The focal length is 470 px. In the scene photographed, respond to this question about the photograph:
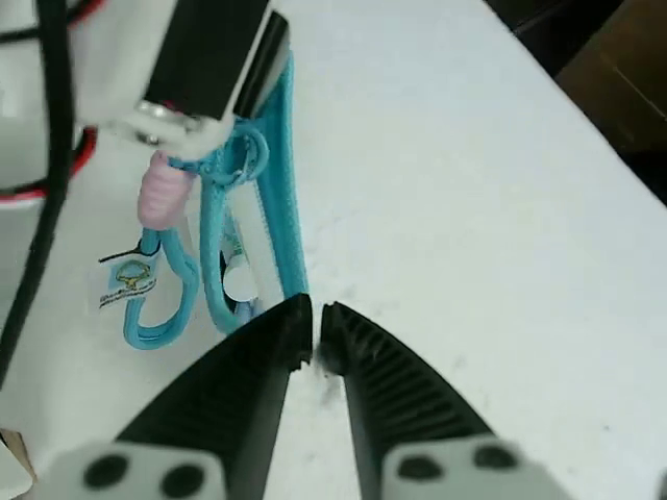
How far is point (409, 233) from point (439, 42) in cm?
18.7

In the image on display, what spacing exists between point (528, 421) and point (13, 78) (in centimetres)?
45.9

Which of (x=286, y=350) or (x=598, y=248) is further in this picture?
(x=598, y=248)

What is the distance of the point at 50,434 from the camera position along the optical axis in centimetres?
29.3

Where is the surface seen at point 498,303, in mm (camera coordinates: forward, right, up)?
(366, 120, -41)

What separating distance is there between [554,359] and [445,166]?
0.175m

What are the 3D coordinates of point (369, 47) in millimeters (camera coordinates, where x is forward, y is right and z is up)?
(413, 22, 178)

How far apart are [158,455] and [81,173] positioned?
324 mm

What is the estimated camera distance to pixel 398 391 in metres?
0.099

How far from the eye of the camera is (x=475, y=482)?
0.071 m

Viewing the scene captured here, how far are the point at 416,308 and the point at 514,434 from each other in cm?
11.2

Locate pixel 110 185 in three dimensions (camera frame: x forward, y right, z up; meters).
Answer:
(0.344, -0.170, 0.047)

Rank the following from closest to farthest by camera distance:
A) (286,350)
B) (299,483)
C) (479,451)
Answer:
(479,451), (286,350), (299,483)

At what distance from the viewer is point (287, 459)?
0.311m

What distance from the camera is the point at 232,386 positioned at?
0.100 metres

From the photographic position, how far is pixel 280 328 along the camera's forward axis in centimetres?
12.5

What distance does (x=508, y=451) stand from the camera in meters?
0.077

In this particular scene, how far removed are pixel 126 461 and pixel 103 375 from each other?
0.268 m

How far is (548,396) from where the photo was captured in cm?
35.1

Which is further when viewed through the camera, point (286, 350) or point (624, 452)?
point (624, 452)

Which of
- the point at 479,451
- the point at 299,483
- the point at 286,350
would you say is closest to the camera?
the point at 479,451

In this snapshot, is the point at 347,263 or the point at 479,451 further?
the point at 347,263

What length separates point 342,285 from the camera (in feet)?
1.147
